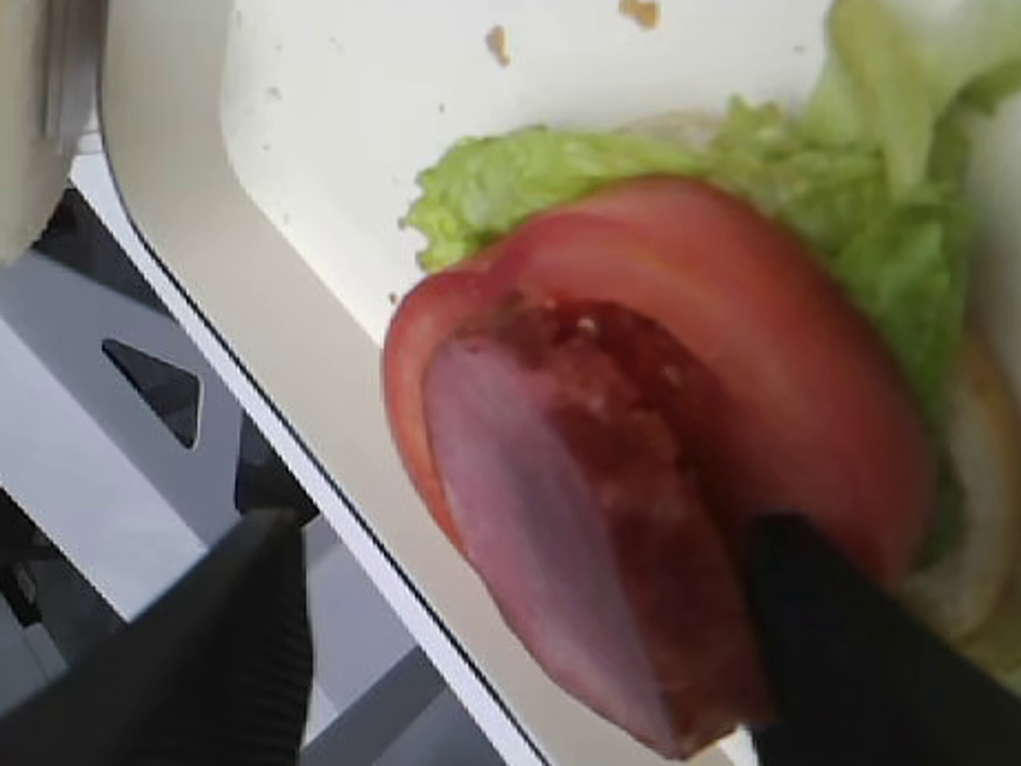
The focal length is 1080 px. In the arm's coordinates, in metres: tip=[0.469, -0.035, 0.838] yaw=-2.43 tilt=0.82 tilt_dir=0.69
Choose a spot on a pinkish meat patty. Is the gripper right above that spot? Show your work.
Pinkish meat patty: pixel (593, 509)
Where the gripper would land: (559, 579)
Offset right in the image ≈ 0.008 m
Offset up in the image ≈ 0.014 m
Image right, in the arm's axes = (cos(yaw), sin(yaw)) = (cos(-2.43), sin(-2.43)) = (-0.757, -0.653)
Image up, in the arm's axes = (-sin(yaw), cos(yaw)) = (0.653, -0.757)
Move = offset right × image right + offset up × image up = 0.008 × (-0.757, -0.653) + 0.014 × (0.653, -0.757) = (0.003, -0.016) m
Target = tip + move = (0.469, -0.035) + (0.003, -0.016) = (0.472, -0.051) m
Length of the move = √(0.003² + (-0.016)²) = 0.016 m
Lined up (within 0.02 m)? 0.016 < 0.02, so yes
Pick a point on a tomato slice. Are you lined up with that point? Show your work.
Tomato slice: pixel (791, 354)
Where the gripper would land: (559, 579)
Offset right in the image ≈ 0.015 m
Offset up in the image ≈ 0.027 m
Image right, in the arm's axes = (cos(yaw), sin(yaw)) = (cos(-2.43), sin(-2.43)) = (-0.757, -0.653)
Image up, in the arm's axes = (-sin(yaw), cos(yaw)) = (0.653, -0.757)
Move = offset right × image right + offset up × image up = 0.015 × (-0.757, -0.653) + 0.027 × (0.653, -0.757) = (0.006, -0.030) m
Target = tip + move = (0.469, -0.035) + (0.006, -0.030) = (0.475, -0.065) m
Length of the move = √(0.006² + (-0.030)²) = 0.031 m
Lined up (within 0.02 m)? 0.031 ≥ 0.02, so no
